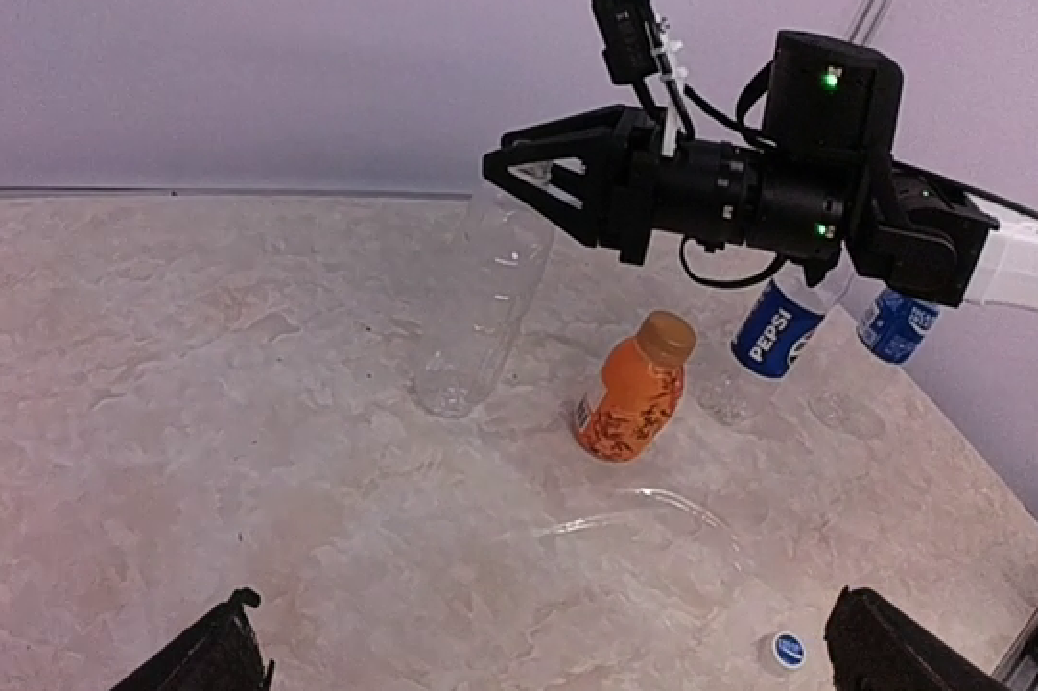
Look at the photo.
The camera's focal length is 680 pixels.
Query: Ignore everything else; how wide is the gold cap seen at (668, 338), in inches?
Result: About 1.6 inches.
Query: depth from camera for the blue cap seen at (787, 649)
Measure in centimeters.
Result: The camera is 40.4 centimeters from the blue cap seen at (787, 649).
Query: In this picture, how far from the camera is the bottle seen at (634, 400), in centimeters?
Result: Somewhere near 47.9 centimeters.
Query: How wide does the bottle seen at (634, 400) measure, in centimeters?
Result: Maybe 6.0 centimeters.
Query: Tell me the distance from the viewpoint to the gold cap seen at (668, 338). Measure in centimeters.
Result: 46.4 centimeters from the camera.
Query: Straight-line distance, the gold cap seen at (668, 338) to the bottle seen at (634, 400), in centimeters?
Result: Around 5.2 centimeters.
